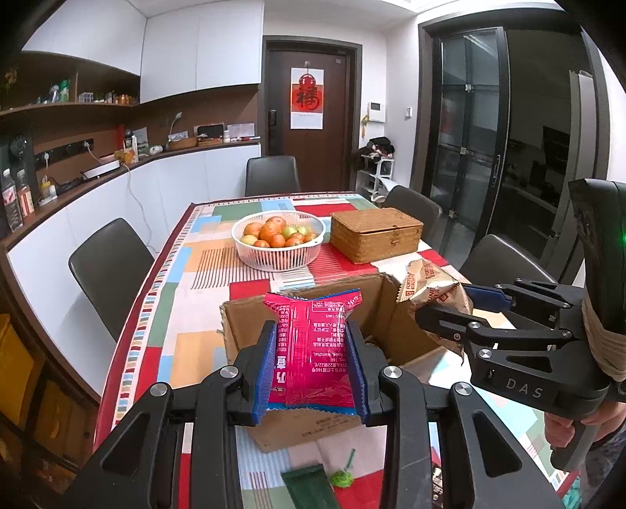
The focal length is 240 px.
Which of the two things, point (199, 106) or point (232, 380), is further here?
point (199, 106)

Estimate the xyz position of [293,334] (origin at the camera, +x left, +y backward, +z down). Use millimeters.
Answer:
(9, -118, 35)

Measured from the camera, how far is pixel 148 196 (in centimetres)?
142.7

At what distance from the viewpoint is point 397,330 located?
1.081 ft

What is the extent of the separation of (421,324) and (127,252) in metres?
0.952

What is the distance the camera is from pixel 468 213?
4.703ft

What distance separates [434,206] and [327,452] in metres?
0.843

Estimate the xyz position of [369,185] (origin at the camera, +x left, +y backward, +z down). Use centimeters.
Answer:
(-59.5, -226.7, -81.1)

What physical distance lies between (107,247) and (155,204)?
44.41 inches

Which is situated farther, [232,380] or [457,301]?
[457,301]

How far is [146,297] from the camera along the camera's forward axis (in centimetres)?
47.3

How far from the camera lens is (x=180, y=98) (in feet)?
4.954

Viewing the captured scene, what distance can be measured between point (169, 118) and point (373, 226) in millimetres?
2110

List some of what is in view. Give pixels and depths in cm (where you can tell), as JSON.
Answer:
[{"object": "open cardboard box", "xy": [250, 333], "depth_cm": 30.5}, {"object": "green packet", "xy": [309, 486]}, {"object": "small green sweet", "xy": [340, 478]}, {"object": "wicker box", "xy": [375, 233], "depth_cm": 60.1}, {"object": "patchwork tablecloth", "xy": [203, 266], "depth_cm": 61.3}, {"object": "pink snack packet", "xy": [313, 352], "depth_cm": 11.2}]

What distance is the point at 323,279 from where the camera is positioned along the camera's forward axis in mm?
570

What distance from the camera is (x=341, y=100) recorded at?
80.65 inches

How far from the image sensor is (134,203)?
121.7 centimetres

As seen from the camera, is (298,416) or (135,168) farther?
(135,168)
